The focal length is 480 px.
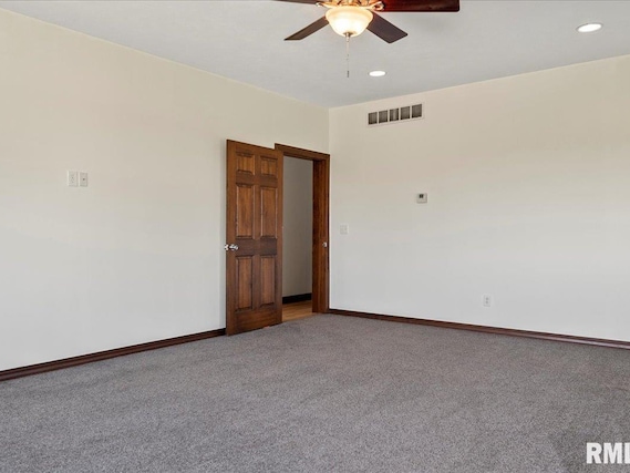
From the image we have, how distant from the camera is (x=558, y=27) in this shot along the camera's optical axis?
374 centimetres

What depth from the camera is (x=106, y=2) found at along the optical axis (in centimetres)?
341

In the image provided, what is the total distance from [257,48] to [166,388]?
2.91 m

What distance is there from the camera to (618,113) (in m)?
4.48

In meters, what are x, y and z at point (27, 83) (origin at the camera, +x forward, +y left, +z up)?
(3.67, 2.18, 1.16)

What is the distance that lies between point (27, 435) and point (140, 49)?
326 cm

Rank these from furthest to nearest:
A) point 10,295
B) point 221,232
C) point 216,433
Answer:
1. point 221,232
2. point 10,295
3. point 216,433

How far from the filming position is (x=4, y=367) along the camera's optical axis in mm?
3533

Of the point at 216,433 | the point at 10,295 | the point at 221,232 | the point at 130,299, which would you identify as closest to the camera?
the point at 216,433

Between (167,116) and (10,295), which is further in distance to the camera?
(167,116)

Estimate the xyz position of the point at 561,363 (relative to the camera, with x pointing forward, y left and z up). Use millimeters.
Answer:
(3895, -2024, -1044)

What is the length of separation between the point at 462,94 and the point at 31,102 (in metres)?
4.22

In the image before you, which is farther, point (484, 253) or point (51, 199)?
point (484, 253)

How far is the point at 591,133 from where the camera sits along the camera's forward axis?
462cm

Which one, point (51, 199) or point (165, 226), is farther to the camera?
point (165, 226)

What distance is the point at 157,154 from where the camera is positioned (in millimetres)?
4535

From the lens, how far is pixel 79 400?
306cm

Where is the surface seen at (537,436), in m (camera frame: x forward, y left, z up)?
(2.47, -1.16, -1.04)

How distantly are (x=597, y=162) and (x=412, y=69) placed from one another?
2005 millimetres

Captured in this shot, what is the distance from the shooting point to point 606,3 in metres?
3.33

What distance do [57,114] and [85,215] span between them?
0.82 metres

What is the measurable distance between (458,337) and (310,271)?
3550mm

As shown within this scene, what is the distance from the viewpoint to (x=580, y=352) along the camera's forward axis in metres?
4.27
